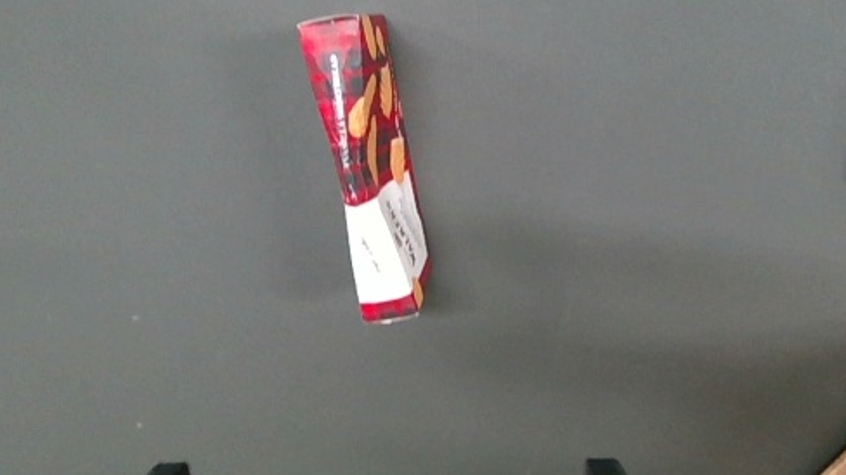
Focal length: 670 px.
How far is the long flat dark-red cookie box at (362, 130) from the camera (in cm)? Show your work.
Real size ≈ 21.2 cm
Edges: (340, 16), (400, 320)
Apparent size = √((400 − 340)² + (320 − 16)²) = 310 px
Depth = focal length × real size ÷ apparent size = 670 × 21.2 ÷ 310 = 45.8 cm
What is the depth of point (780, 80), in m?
0.516
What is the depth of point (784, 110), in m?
0.522
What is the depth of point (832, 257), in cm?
55.5
